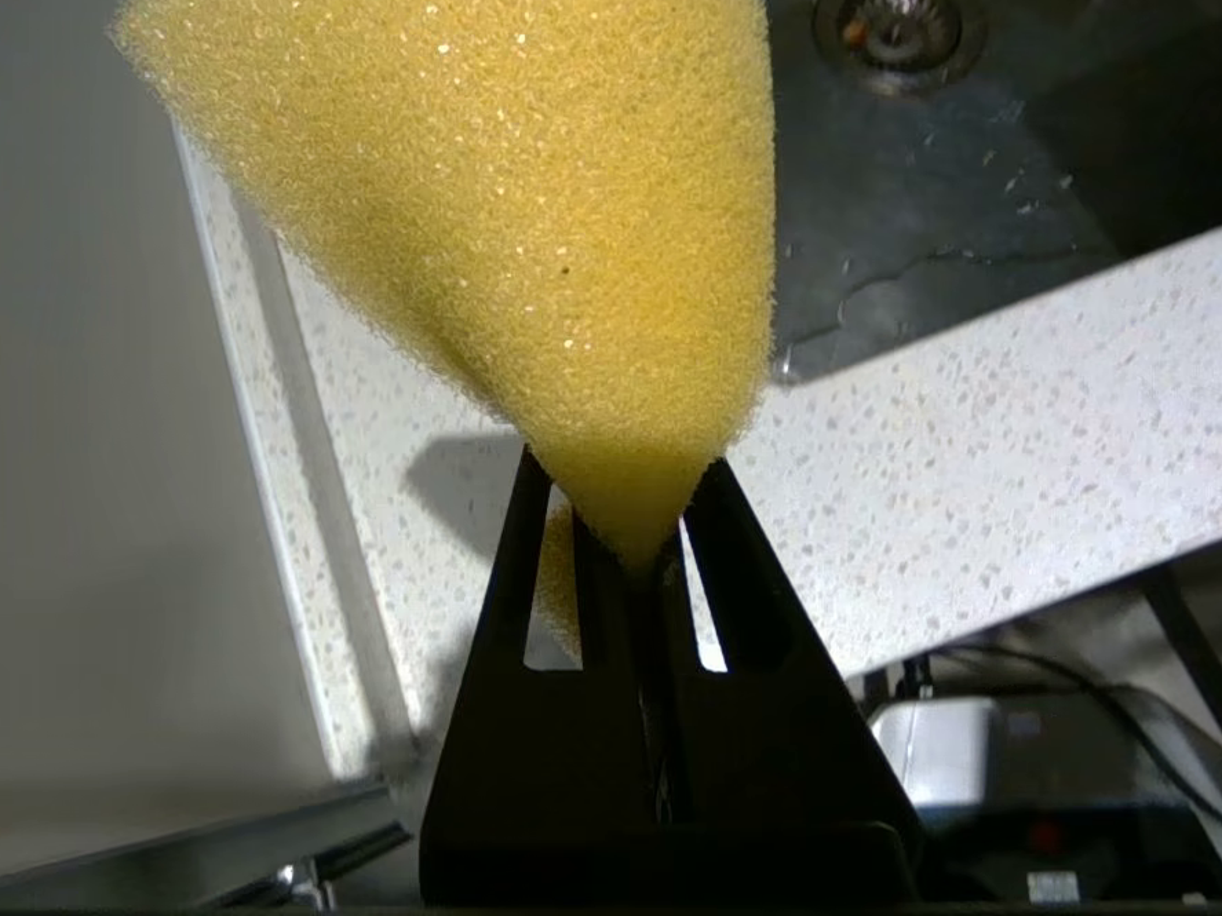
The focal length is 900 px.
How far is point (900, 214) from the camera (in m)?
0.590
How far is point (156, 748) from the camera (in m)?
0.274
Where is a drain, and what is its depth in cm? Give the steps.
Pixel: (900, 15)
Endpoints: (821, 49), (978, 4)
Apparent size = √((978 − 821)² + (49 − 4)²) = 163 px
Real size ≈ 11.3 cm
Distance from the camera = focal length × real size / apparent size = 900 × 11.3 / 163 = 62.4 cm
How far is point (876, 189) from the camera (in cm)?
60.0
